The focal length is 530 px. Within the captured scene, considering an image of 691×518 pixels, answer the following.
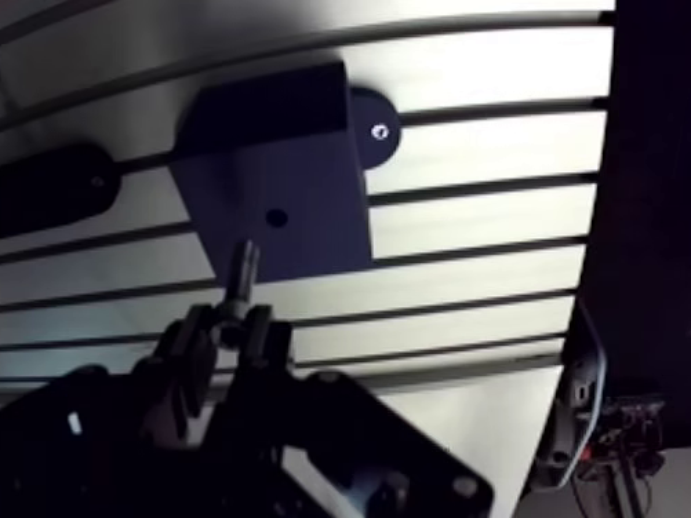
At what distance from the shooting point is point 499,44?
9.38 inches

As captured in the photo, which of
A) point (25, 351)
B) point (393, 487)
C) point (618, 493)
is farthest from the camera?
point (618, 493)

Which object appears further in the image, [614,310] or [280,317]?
[614,310]

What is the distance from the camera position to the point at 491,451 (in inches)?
19.89

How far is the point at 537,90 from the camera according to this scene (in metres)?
0.254

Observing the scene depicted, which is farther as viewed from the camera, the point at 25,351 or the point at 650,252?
the point at 650,252

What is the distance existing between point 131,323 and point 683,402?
2.921 metres

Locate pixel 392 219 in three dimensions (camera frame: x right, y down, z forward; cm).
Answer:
(2.8, -2.3, 31.5)

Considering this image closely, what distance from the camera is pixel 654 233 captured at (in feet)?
5.131

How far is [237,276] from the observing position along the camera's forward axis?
187 millimetres

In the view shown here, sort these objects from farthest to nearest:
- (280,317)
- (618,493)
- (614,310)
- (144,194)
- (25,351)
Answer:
(618,493) > (614,310) > (25,351) > (280,317) > (144,194)

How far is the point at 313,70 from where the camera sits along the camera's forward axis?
0.796 ft

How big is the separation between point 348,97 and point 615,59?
1.246m

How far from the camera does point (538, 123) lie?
26.9 centimetres

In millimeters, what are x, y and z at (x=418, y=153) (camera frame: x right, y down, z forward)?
(40, -57, 283)

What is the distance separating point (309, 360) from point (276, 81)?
0.761 feet

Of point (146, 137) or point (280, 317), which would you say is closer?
point (146, 137)

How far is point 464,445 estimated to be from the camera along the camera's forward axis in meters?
0.493

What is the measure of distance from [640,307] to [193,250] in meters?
1.954

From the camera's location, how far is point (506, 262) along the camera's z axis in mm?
338

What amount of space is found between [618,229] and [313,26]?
158.8cm

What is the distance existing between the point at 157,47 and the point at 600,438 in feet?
8.325

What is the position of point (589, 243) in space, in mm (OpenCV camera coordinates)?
(790, -55, 1583)
